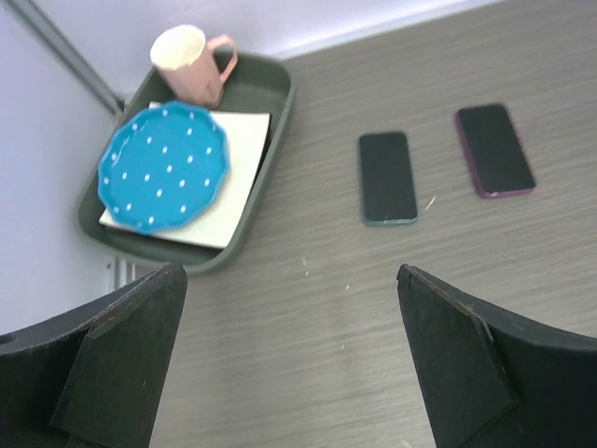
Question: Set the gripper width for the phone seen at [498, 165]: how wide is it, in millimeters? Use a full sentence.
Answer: A gripper closing on the phone seen at [498, 165] needs an opening of about 75 millimeters.

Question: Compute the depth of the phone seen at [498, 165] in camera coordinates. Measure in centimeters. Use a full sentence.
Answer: The phone seen at [498, 165] is at a depth of 48.3 centimeters.

